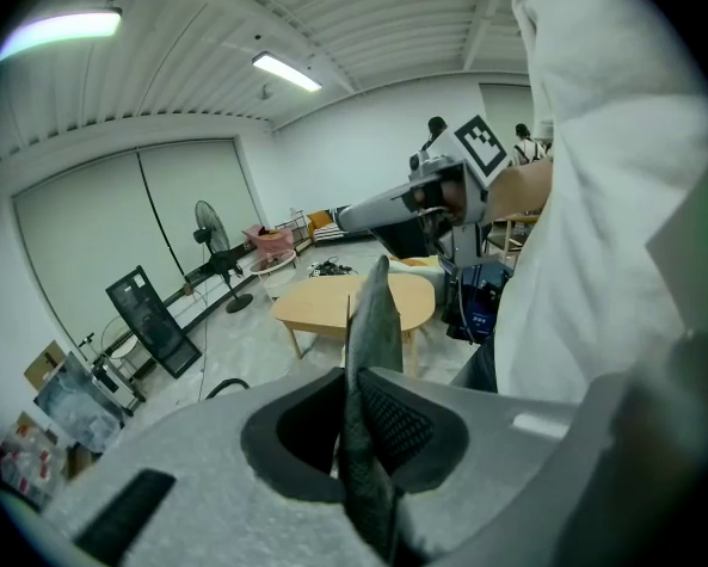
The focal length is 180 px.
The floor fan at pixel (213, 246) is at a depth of 1.90 metres.
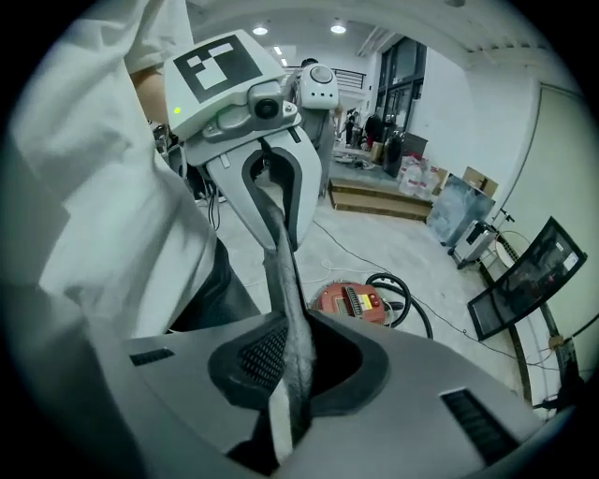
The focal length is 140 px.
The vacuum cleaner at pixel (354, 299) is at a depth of 0.47 metres.
